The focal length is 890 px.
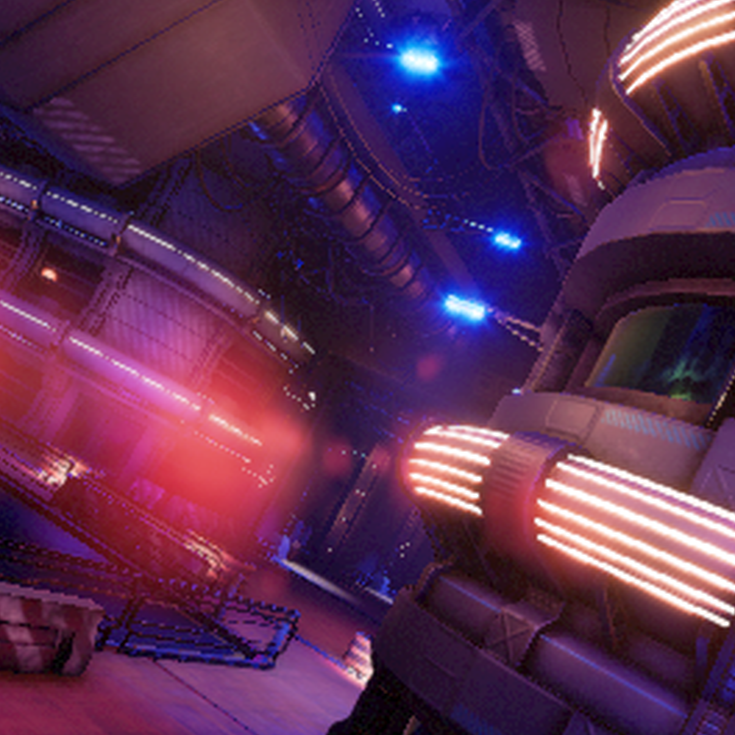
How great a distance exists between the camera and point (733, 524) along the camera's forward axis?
586cm

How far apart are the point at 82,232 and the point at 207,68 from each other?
18934 mm

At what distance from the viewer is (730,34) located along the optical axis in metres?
8.14

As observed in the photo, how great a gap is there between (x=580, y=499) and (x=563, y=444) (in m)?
0.53

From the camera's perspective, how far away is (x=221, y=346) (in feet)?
117

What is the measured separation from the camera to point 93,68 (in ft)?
57.6

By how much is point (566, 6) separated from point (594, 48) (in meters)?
1.01

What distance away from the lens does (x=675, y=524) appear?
19.7ft

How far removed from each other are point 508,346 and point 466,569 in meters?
28.2

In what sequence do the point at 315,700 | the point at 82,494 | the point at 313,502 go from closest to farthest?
the point at 315,700
the point at 82,494
the point at 313,502

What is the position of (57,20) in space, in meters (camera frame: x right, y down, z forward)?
(-5.51, -6.03, 16.52)

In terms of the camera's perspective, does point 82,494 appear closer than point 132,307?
Yes

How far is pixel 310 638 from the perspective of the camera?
23.0m

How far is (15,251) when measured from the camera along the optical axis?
37685mm

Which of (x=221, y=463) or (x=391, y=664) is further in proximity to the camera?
(x=221, y=463)

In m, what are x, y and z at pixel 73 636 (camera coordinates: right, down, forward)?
(-3.66, 3.39, 10.78)

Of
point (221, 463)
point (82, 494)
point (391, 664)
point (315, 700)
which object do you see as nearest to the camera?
point (391, 664)

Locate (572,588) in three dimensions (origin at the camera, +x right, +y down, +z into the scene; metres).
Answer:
(1.67, 1.84, 7.13)

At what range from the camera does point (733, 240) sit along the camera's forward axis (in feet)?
25.2

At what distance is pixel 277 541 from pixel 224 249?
1377cm

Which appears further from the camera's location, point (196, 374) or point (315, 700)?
point (196, 374)

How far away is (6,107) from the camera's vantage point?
18.6m

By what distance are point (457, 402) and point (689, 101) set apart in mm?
27043
